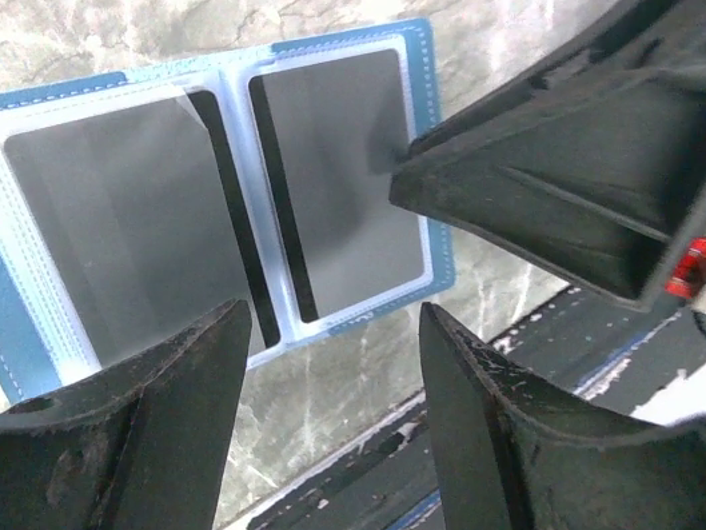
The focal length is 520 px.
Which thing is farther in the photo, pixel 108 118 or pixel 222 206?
pixel 222 206

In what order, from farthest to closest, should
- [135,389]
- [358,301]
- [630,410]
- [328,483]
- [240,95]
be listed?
[630,410] → [328,483] → [358,301] → [240,95] → [135,389]

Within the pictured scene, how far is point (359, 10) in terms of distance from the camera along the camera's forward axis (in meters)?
0.168

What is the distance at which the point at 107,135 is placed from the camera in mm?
147

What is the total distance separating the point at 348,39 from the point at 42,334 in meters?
0.133

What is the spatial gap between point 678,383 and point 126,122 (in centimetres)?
35.0

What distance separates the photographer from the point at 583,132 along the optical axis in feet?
0.438

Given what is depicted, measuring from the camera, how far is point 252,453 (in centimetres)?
20.6

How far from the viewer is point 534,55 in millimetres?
205

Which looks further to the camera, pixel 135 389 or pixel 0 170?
pixel 0 170

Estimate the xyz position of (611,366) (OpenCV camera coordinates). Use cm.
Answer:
(14.4, 5.7, 29.1)

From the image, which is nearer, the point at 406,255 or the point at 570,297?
the point at 406,255

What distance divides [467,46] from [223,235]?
0.112 meters

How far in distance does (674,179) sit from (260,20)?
124 millimetres

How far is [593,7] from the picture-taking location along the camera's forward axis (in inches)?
8.28

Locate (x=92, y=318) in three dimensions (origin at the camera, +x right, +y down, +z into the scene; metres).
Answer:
(-0.080, 0.016, 0.161)

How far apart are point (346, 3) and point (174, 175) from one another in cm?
7.8

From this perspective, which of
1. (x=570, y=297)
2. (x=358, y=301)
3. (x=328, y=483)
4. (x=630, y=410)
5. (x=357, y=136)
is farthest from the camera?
(x=630, y=410)

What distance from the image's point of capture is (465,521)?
3.66 inches

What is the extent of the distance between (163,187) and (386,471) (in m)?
0.163

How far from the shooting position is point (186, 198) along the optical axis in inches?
6.38

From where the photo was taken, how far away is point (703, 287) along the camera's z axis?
0.130m

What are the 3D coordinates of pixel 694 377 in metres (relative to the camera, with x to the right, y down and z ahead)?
(0.223, 0.073, 0.339)
